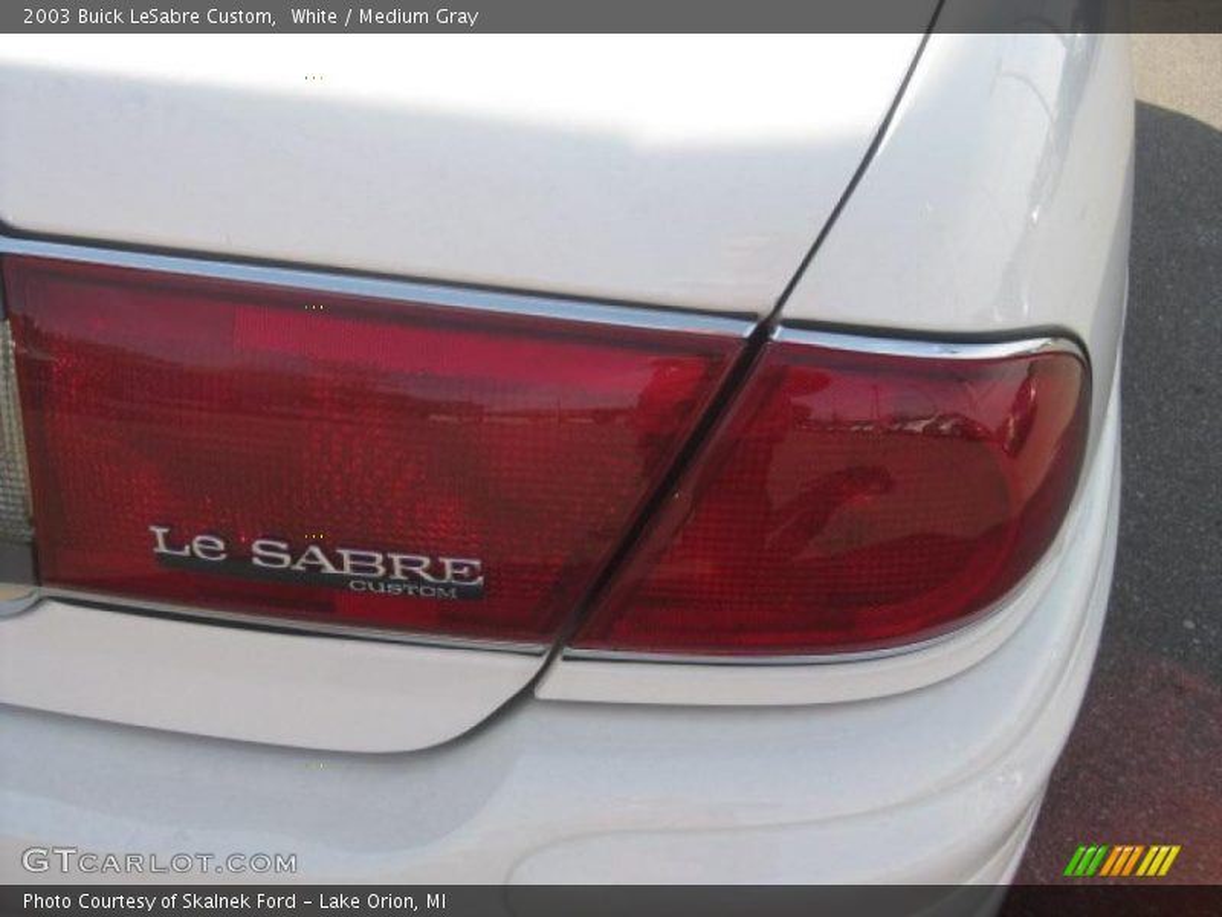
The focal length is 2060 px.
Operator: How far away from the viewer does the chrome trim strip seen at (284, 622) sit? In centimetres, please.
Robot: 118.7
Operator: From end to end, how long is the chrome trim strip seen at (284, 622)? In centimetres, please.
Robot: 29.5
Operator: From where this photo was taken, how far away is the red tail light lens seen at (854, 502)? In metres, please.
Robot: 1.147
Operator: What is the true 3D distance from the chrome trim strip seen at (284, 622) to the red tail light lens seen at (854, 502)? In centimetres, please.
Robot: 33.3
